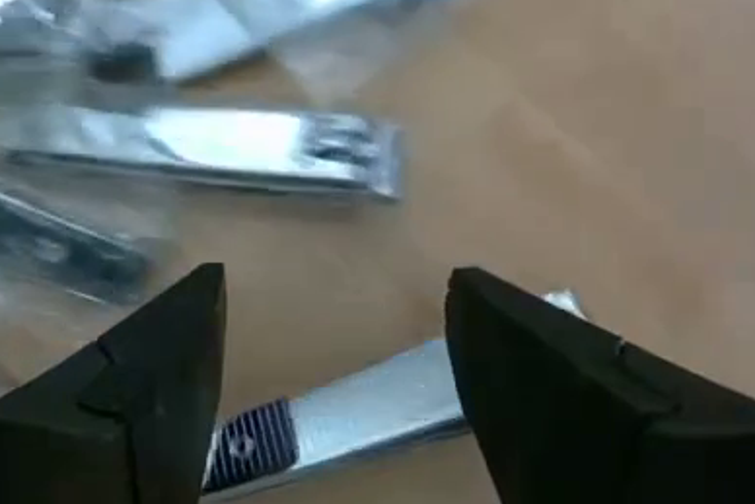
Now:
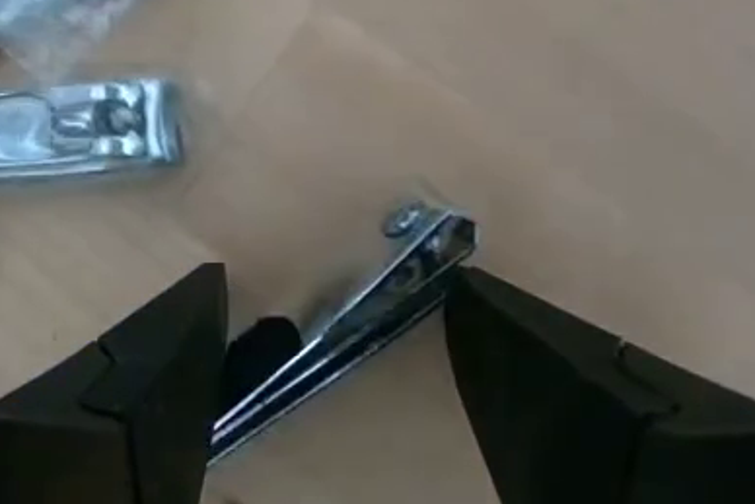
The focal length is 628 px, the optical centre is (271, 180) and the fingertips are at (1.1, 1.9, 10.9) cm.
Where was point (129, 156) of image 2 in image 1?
[362, 186]
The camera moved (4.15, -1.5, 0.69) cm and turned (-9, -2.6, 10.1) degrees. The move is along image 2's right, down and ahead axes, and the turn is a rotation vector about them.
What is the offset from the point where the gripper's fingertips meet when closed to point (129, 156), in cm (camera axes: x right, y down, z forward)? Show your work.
Same point in image 1: (362, 186)
Lens distortion: small
With the camera's turn undone = (362, 186) rotated by (9, 2.6, -10.1) degrees = (383, 68)
Parallax in x = 383 - 129 = 254 px
Pixels from centre = 383 - 271 = 112 px
Depth = (focal length × move right - pixels from centre × move ahead) / parallax = (628 × 4.15 - 112 × 0.69) / 254 = (2606.2 - 77.28) / 254 = 2528.92 / 254 = 10.0 cm
Right of the camera = (x - centre x) × depth / focal length = (129 - 271) × 10.0 / 628 = -2.3 cm
Down from the camera = (y - centre y) × depth / focal length = (156 - 180) × 10.0 / 628 = -0.4 cm
Offset = (right, down, depth) - fingertips = (-2.3, -0.4, 10.0) - (1.1, 1.9, 10.9) = (-3.4, -2.3, -0.9) cm
If I closed now, would that point be between the fingertips? no
